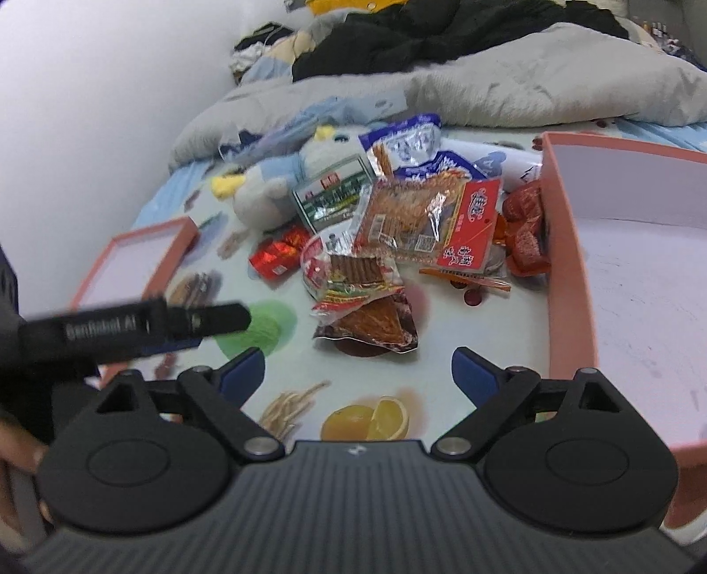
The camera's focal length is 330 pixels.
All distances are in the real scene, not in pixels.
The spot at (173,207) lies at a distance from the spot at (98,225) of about 0.623 metres.
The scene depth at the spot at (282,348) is 0.340 metres.
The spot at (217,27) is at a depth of 1.339 metres.
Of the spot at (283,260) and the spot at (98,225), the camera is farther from the spot at (98,225).
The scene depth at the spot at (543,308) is 0.286 metres.
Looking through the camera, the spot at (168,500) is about 0.036 metres away.
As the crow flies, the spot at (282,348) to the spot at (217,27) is 1.920 metres.
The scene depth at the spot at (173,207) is 0.653 metres.
